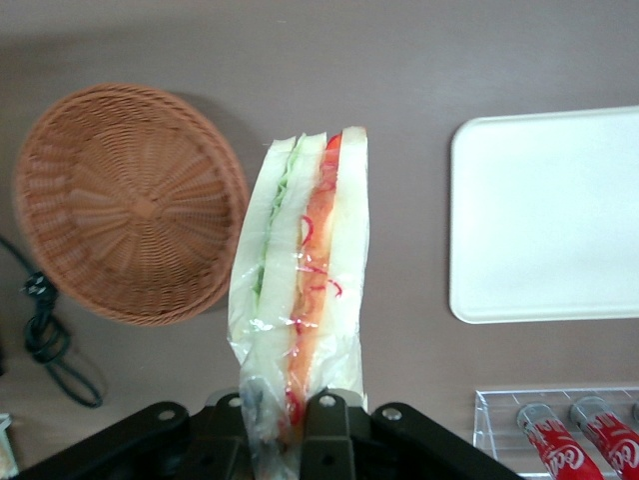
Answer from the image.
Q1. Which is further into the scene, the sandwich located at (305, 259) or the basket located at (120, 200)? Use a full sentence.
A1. Of the sandwich located at (305, 259) and the basket located at (120, 200), the one with the larger depth is the basket.

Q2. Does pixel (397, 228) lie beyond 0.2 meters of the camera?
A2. Yes.

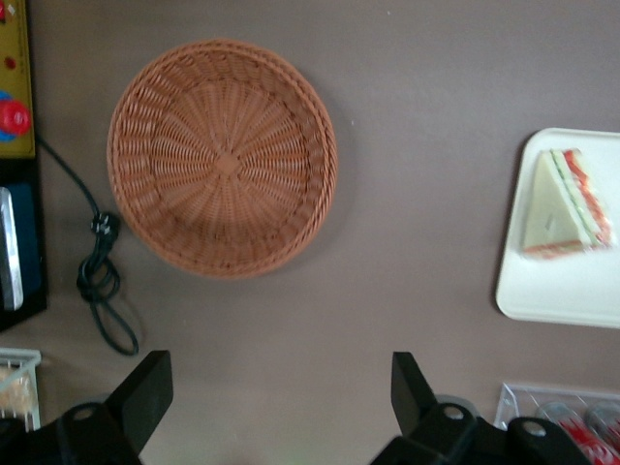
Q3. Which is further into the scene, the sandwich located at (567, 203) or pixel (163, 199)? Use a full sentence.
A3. Of the sandwich located at (567, 203) and pixel (163, 199), the one with the larger depth is pixel (163, 199).

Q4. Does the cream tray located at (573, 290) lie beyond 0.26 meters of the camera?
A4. Yes.

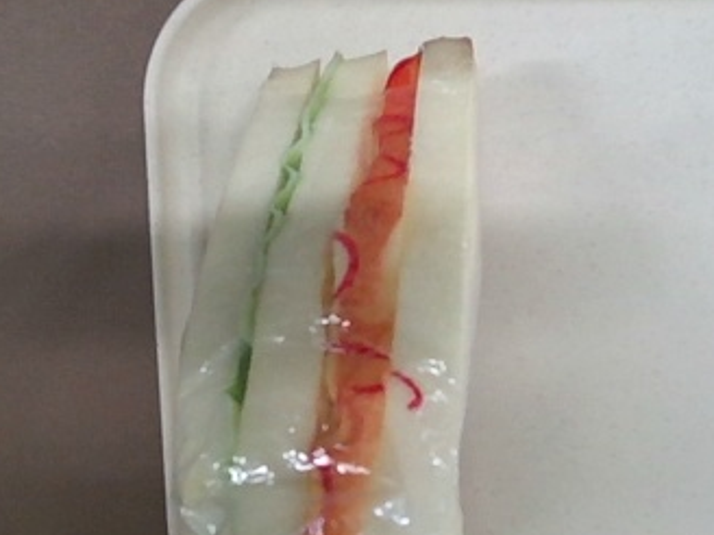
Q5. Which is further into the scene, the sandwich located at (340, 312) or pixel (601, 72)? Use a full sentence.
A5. Of the sandwich located at (340, 312) and pixel (601, 72), the one with the larger depth is pixel (601, 72).

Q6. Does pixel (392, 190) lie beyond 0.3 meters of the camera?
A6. No.

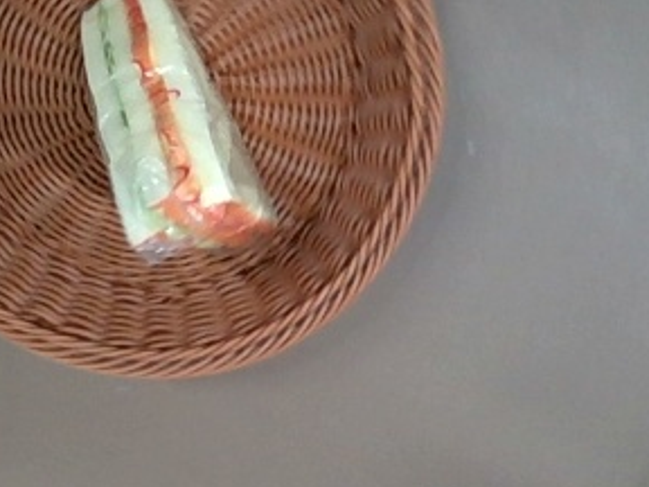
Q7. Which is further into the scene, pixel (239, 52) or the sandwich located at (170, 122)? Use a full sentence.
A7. Of pixel (239, 52) and the sandwich located at (170, 122), the one with the larger depth is pixel (239, 52).

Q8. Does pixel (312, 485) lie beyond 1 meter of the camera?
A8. No.

